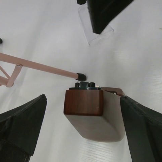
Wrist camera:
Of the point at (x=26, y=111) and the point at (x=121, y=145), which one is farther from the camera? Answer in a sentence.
In terms of distance to the camera, between the point at (x=121, y=145) and the point at (x=26, y=111) the larger belongs to the point at (x=121, y=145).

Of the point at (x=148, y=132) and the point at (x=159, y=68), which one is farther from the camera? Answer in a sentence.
In terms of distance to the camera, between the point at (x=159, y=68) and the point at (x=148, y=132) the larger belongs to the point at (x=159, y=68).

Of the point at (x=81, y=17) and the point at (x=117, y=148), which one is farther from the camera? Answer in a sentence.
In terms of distance to the camera, between the point at (x=117, y=148) and the point at (x=81, y=17) the larger belongs to the point at (x=81, y=17).

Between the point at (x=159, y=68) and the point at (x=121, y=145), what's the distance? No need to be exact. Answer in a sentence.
A string stretched from the point at (x=159, y=68) to the point at (x=121, y=145) would measure 19 cm.

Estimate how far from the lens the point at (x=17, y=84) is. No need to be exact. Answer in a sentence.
From the viewpoint of this photo, the point at (x=17, y=84) is 40 cm away.

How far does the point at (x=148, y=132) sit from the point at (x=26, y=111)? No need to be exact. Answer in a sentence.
From the point at (x=26, y=111) to the point at (x=148, y=132) it is 9 cm.

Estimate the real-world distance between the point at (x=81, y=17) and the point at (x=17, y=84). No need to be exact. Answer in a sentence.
A string stretched from the point at (x=81, y=17) to the point at (x=17, y=84) would measure 28 cm.

